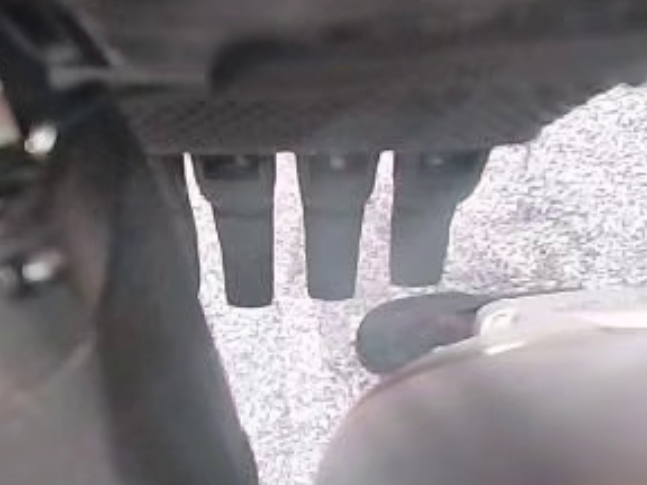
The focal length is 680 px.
how much deeper in the frame is the point at (625, 254) than the point at (627, 43)
(Unit: mm) No need to be exact. -> 506 millimeters
Find the distance between the point at (551, 364) and the point at (625, 254). (Unit: mm) No need to be exact. -> 528 millimeters
Could you work out the distance between the point at (216, 380) and the point at (97, 306), in mm? No need to be exact. -> 23 millimeters
the point at (97, 306) further than 30 millimeters from cam -> yep
If I drew a straight line from the point at (627, 43) to the point at (142, 169), how long would it be, in mm? No need to be exact. -> 43 millimeters
For this image, determine the depth of the point at (174, 333). (Unit: mm) No need to be exact. -> 69 millimeters
What depth would a depth sensor at the camera report for the point at (551, 364), in mm? No need to be exact. -> 83 millimeters
